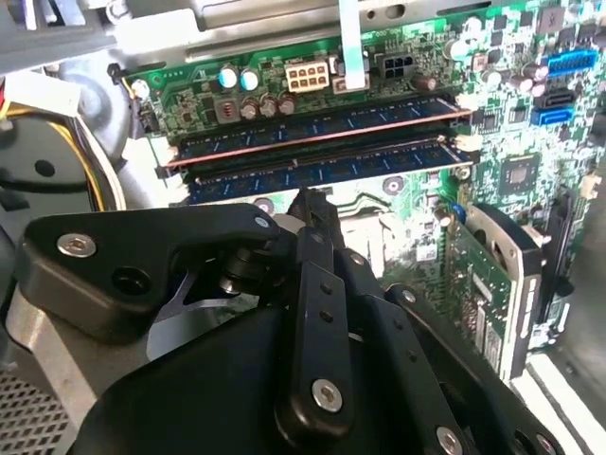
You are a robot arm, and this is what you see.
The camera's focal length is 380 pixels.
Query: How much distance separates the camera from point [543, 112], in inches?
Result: Relative to the camera, point [543, 112] sits at a depth of 7.4 inches.
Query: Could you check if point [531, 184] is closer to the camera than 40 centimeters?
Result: Yes.
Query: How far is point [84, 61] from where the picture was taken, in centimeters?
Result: From where the picture was taken, point [84, 61] is about 17.8 centimeters away.
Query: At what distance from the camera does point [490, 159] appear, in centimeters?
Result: The depth of point [490, 159] is 20.7 centimeters.
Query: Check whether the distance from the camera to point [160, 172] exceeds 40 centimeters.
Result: No.
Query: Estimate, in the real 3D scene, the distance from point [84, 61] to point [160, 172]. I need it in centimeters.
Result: Taking depth into account, point [84, 61] and point [160, 172] are 6.5 centimeters apart.
